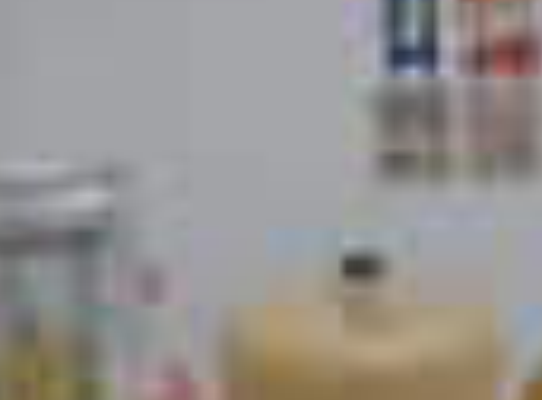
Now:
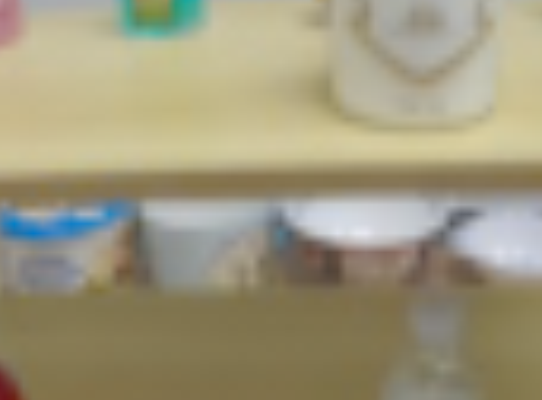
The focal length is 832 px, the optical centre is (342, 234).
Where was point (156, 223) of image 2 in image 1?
out of view
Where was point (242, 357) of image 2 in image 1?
out of view
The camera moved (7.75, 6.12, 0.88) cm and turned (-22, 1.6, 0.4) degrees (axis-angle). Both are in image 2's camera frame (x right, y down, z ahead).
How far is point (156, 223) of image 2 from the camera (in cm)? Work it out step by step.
Match in image 1: out of view, so can't triangulate
Depth by eye ~ 69.6 cm
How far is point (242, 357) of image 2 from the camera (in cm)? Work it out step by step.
Match in image 1: out of view, so can't triangulate
Depth by eye ~ 42.8 cm
